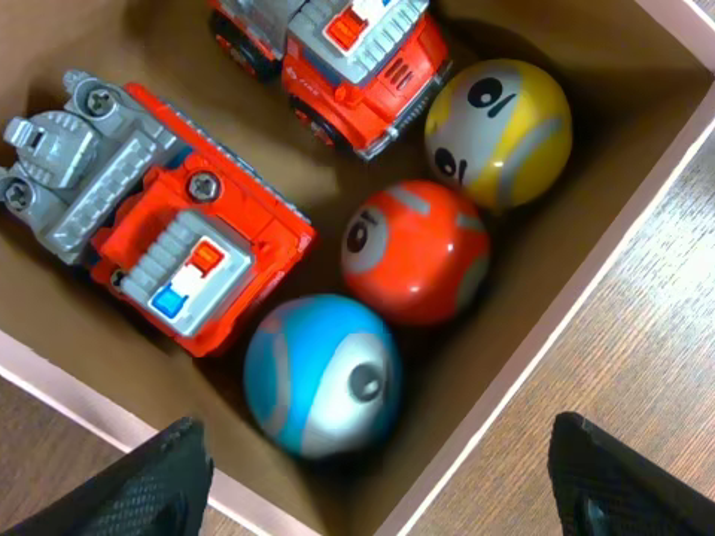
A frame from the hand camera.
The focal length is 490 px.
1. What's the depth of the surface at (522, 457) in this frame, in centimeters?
24.4 centimeters.
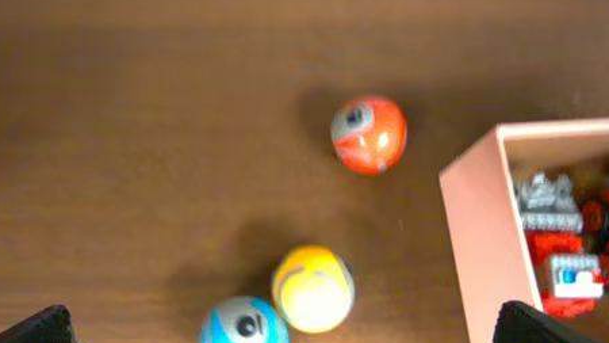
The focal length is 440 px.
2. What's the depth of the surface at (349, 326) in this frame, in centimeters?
33.6 centimeters.
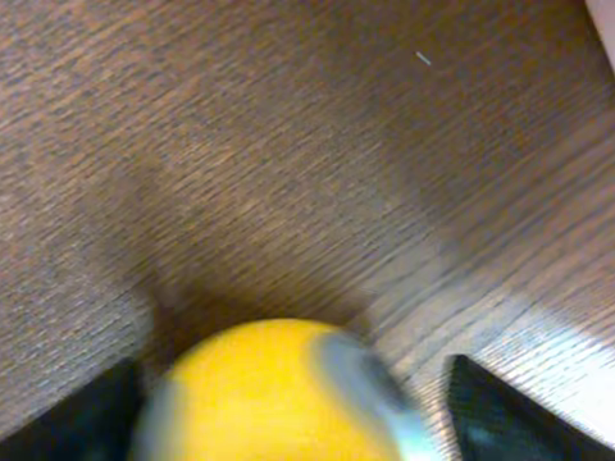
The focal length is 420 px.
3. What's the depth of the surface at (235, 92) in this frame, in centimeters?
10.1 centimeters.
